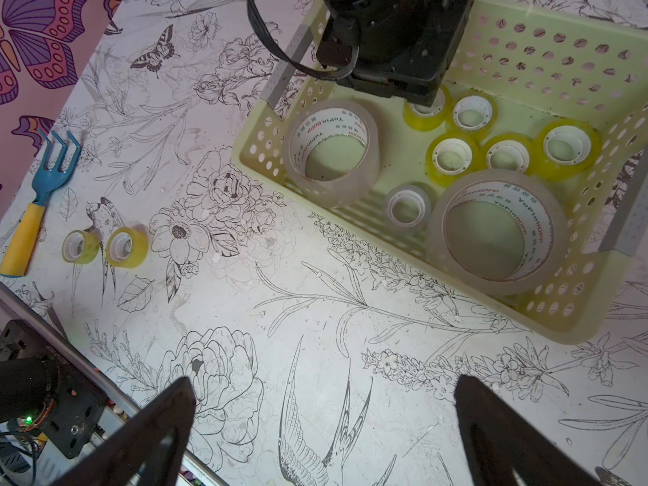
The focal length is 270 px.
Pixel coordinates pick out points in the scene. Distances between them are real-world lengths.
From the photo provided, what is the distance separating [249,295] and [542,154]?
1.047 feet

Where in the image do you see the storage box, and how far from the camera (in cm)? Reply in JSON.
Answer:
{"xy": [574, 329], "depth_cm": 16.5}

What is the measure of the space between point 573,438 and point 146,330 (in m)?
0.44

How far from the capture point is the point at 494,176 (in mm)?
228

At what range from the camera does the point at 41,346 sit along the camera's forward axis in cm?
36.1

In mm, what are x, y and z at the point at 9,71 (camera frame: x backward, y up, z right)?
(-441, 259, -510)

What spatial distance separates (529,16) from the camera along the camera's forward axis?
0.687 ft

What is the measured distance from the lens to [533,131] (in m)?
0.27

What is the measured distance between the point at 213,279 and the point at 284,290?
9.2 centimetres

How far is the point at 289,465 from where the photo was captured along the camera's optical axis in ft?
0.88

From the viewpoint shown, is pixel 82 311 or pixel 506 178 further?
pixel 82 311

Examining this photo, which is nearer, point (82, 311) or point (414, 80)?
point (414, 80)

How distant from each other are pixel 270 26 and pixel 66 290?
0.44m

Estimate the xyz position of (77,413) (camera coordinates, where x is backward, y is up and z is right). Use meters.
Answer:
(-0.328, -0.188, -0.293)

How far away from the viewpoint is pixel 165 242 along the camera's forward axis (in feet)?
1.16

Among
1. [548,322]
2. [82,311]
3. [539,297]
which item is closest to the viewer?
[548,322]

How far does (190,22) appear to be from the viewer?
417 mm

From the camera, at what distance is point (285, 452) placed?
10.73 inches

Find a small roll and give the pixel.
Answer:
[427, 113]
